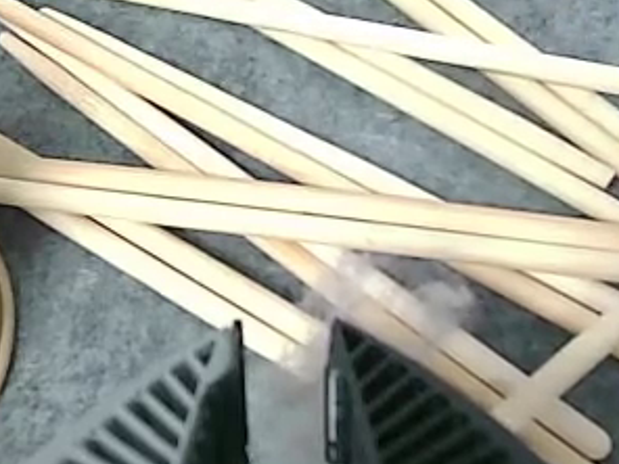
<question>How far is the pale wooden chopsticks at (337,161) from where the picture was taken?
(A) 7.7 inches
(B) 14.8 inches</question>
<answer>(A) 7.7 inches</answer>
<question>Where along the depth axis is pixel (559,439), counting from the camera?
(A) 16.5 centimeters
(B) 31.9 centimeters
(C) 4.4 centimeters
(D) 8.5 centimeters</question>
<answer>(A) 16.5 centimeters</answer>
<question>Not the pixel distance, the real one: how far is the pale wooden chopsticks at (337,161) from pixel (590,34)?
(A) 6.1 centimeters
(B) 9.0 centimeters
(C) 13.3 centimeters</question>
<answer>(A) 6.1 centimeters</answer>
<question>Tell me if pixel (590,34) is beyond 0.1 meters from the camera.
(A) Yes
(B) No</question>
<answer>(A) Yes</answer>
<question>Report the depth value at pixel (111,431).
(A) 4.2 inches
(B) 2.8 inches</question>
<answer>(A) 4.2 inches</answer>
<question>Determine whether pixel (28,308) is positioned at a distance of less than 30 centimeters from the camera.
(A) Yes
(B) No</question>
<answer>(A) Yes</answer>
